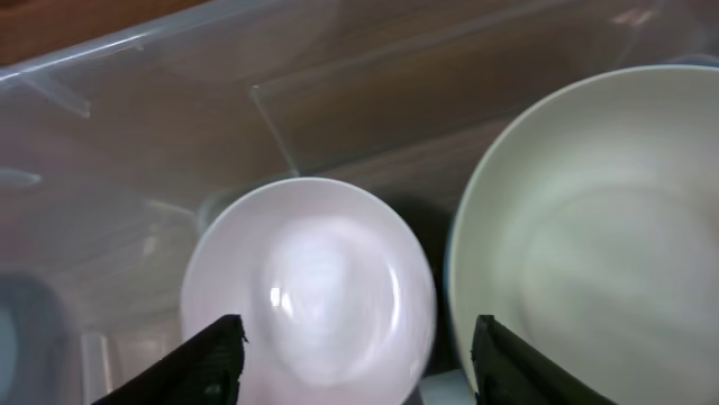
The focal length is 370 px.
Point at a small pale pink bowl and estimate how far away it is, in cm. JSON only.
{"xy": [309, 280], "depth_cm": 20.9}
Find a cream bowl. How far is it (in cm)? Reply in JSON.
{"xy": [594, 248], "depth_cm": 18.0}
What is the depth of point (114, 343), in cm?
24.3
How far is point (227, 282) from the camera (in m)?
0.19
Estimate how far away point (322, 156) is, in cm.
23.8
